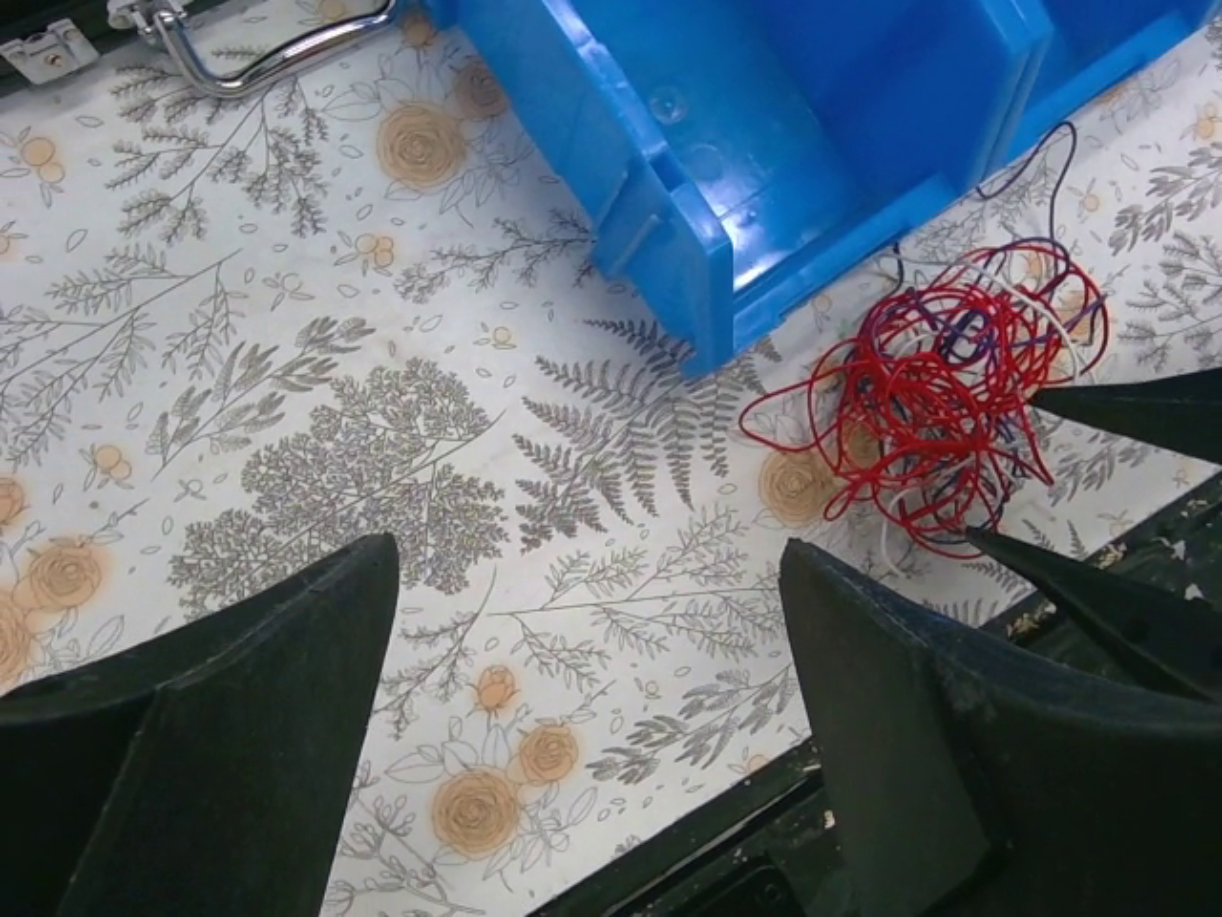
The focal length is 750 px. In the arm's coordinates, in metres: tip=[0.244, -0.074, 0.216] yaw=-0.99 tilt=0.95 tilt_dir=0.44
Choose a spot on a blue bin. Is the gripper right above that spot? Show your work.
Blue bin: at (745, 144)
Going straight down, the gripper lands at: (511, 530)
Gap right in the picture ≈ 0.110 m
Gap up in the picture ≈ 0.188 m
Picture right, in the arm's axes = (cos(yaw), sin(yaw)) = (cos(-0.99), sin(-0.99)) = (0.549, -0.836)
Picture up, in the arm's axes = (-sin(yaw), cos(yaw)) = (0.836, 0.549)
Move = gap right · picture right + gap up · picture up = 0.110 · (0.549, -0.836) + 0.188 · (0.836, 0.549) = (0.218, 0.011) m
Target = tip + move = (0.244, -0.074) + (0.218, 0.011) = (0.462, -0.063) m
Distance to move = √(0.218² + 0.011²) = 0.218 m
Lined up (within 0.02 m)? 0.218 ≥ 0.02, so no
